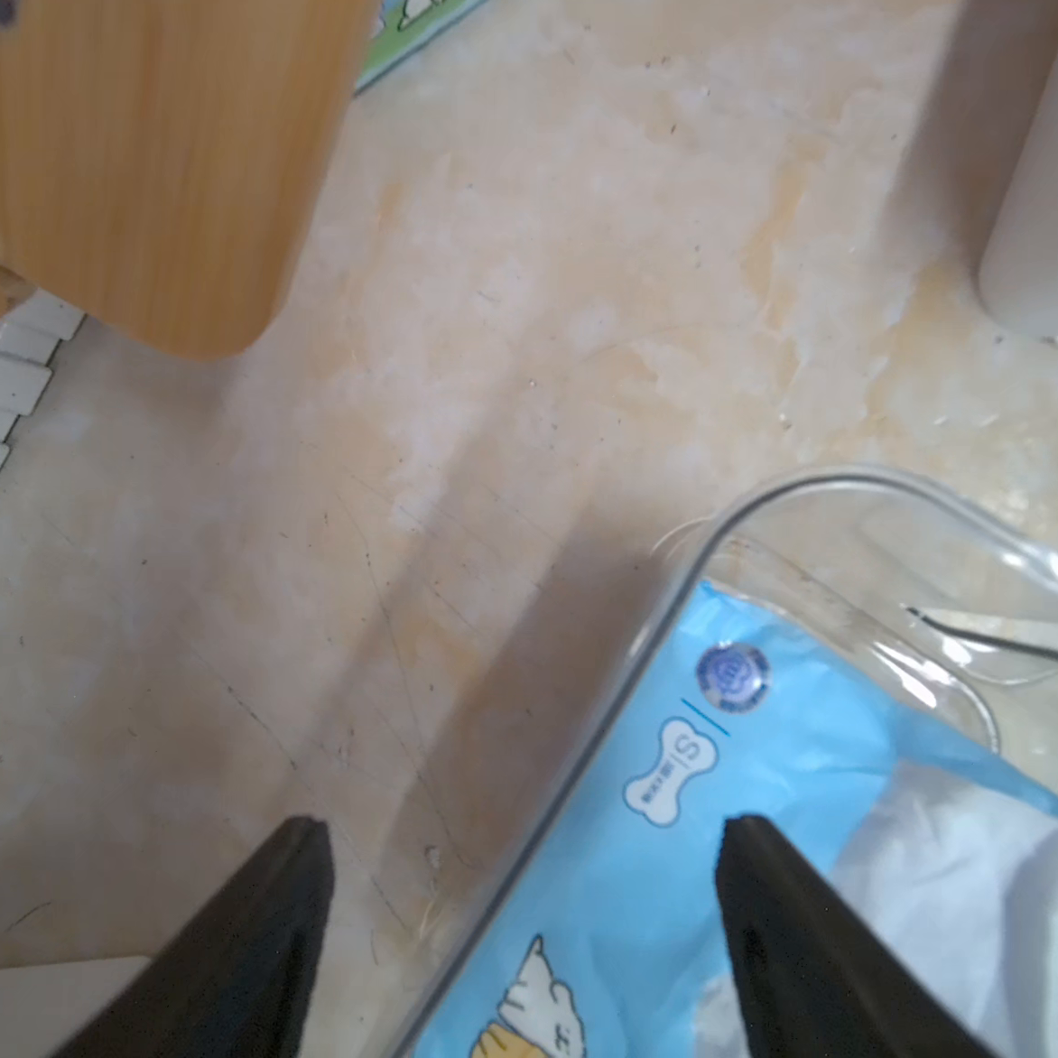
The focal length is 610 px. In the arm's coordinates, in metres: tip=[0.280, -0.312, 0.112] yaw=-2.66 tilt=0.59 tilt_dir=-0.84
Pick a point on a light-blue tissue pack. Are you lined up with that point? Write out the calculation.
Light-blue tissue pack: pixel (595, 961)
Where the gripper would land: (570, 713)
Offset right in the picture ≈ 0.009 m
Offset up in the picture ≈ -0.037 m
Picture right, in the arm's axes = (cos(yaw), sin(yaw)) = (cos(-2.66), sin(-2.66)) = (-0.886, -0.463)
Picture up, in the arm's axes = (-sin(yaw), cos(yaw)) = (0.463, -0.886)
Move = offset right · picture right + offset up · picture up = 0.009 · (-0.886, -0.463) + (-0.037) · (0.463, -0.886) = (-0.025, 0.029) m
Target = tip + move = (0.280, -0.312) + (-0.025, 0.029) = (0.255, -0.283) m
Length of the move = √((-0.025)² + 0.029²) = 0.038 m
Lined up (within 0.02 m)? 0.038 ≥ 0.02, so no
